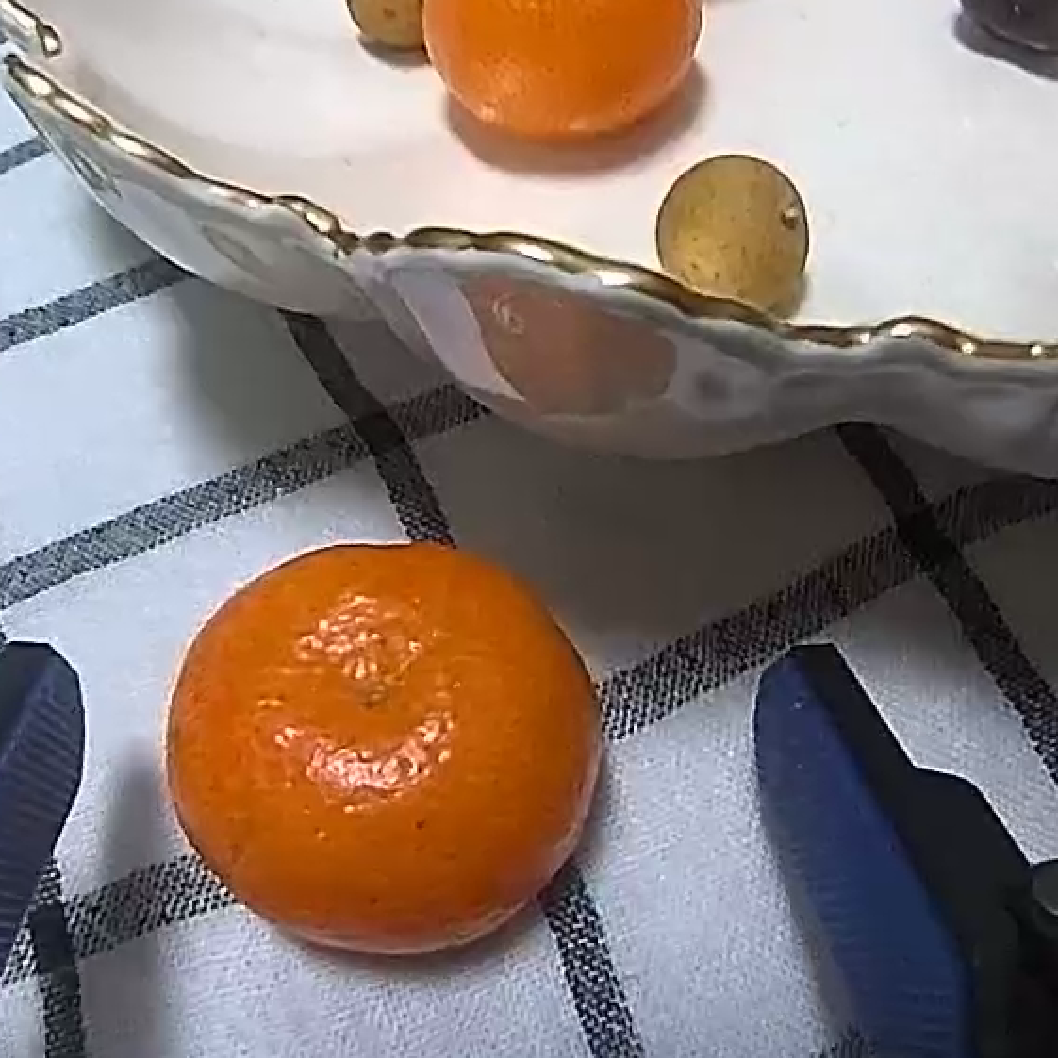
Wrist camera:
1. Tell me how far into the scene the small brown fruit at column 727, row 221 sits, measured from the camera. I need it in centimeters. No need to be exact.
Around 15 cm
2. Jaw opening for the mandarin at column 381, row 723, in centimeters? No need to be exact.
Around 4 cm
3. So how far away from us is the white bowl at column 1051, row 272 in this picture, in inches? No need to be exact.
Around 6 in
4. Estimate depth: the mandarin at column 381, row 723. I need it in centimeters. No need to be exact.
Around 10 cm
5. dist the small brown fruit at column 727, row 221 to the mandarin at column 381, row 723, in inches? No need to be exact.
Around 3 in
